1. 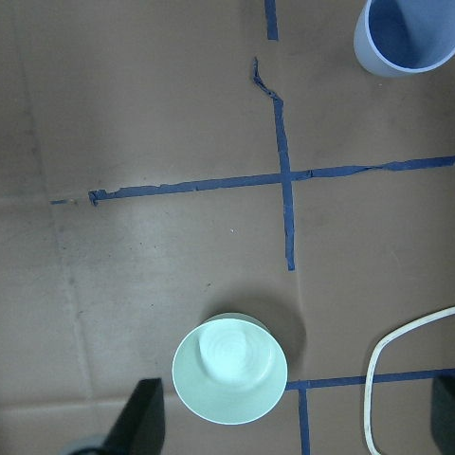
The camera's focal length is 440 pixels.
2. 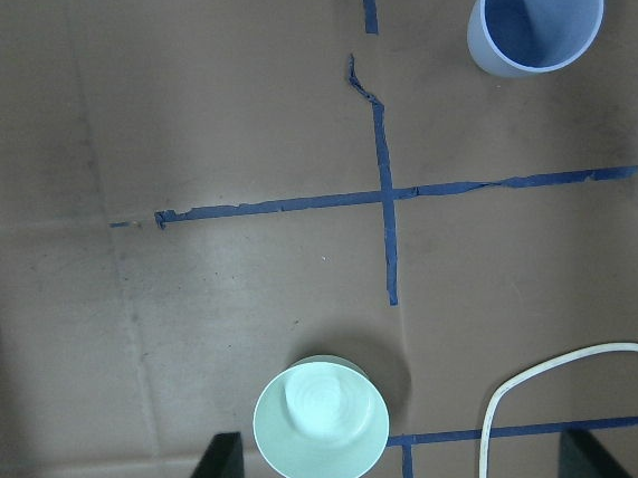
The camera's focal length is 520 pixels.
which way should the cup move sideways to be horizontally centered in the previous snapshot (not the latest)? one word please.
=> Left
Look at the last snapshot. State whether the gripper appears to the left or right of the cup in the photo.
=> Left
